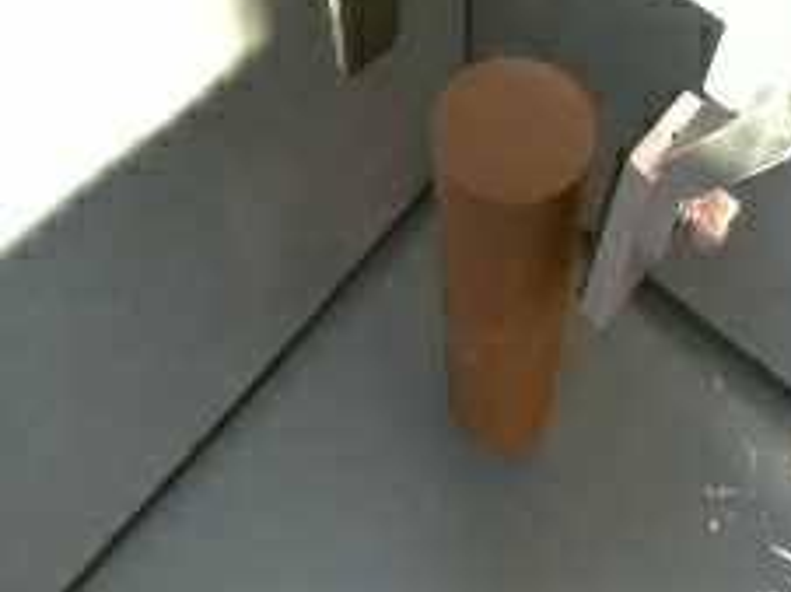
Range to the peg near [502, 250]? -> 13.3 cm.
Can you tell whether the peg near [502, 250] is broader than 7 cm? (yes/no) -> No.
